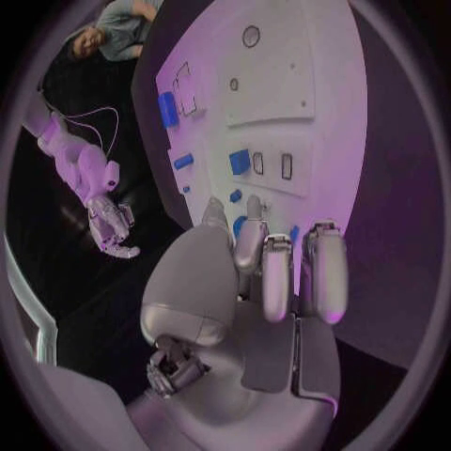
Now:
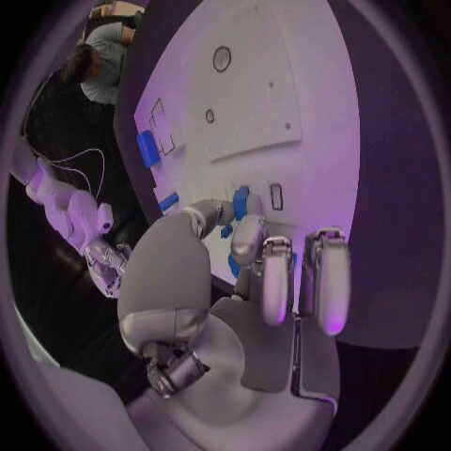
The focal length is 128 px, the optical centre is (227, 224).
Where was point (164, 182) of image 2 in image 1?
[180, 143]
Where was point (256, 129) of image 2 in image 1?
[275, 102]
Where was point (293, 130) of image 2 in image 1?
[308, 108]
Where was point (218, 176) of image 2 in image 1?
[235, 141]
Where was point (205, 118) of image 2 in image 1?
[229, 86]
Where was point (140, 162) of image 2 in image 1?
[157, 123]
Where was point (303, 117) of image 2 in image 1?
[317, 100]
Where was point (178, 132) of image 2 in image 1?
[201, 95]
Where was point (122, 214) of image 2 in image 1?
[130, 176]
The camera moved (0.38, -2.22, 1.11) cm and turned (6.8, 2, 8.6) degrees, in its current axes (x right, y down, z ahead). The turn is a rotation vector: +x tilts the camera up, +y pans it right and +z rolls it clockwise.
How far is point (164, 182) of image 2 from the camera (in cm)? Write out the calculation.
Same point in image 1: (180, 143)
Lens distortion: too large to triangulate
Depth by eye ≈ 24.3 cm
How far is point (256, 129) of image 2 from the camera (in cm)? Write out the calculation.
Same point in image 1: (275, 102)
Lens distortion: too large to triangulate
Depth by eye ≈ 10.2 cm
